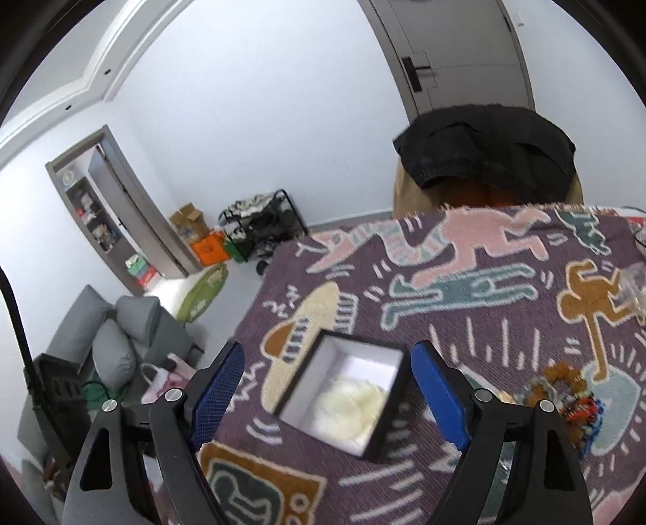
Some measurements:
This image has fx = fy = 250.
<question>Could you estimate how far the spot at pixel (x=201, y=191) is from the camera? Use a full sentence.</question>
<answer>The range from the camera to the spot at pixel (x=201, y=191) is 204.4cm.</answer>
<question>what is distance of the spot at pixel (x=242, y=428) to the camera
Use a full sentence.</question>
<answer>Along the camera's viewing axis, the spot at pixel (x=242, y=428) is 27.8cm out.</answer>
<question>What distance separates the spot at pixel (x=461, y=175) from the camera? Use a full sentence.</question>
<answer>The camera sees the spot at pixel (x=461, y=175) at a depth of 46.6cm.</answer>
<question>I want to know how far the spot at pixel (x=133, y=354) is from the camera. Use a full sentence.</question>
<answer>The range from the camera to the spot at pixel (x=133, y=354) is 103.8cm.</answer>
<question>When you look at this picture and think about how far things are from the camera, which would you say is nearer, the spot at pixel (x=277, y=467) or the spot at pixel (x=403, y=312)? Use a full sentence.</question>
<answer>Between the spot at pixel (x=277, y=467) and the spot at pixel (x=403, y=312), the one more in the foreground is the spot at pixel (x=277, y=467).</answer>
<question>Give the depth of the spot at pixel (x=443, y=255) relative to the camera. Use a full sentence.</question>
<answer>Along the camera's viewing axis, the spot at pixel (x=443, y=255) is 36.7cm out.</answer>
